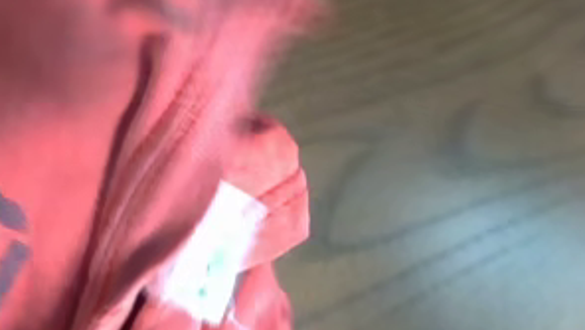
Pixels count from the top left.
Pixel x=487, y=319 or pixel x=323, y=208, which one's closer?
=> pixel x=323, y=208
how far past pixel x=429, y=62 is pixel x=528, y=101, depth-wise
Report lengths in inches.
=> 2.2
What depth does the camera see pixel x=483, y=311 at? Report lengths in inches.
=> 14.8
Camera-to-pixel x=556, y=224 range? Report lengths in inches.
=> 16.2
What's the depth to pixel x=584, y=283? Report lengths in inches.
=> 17.5
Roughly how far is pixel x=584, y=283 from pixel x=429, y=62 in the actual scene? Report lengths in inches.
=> 8.5
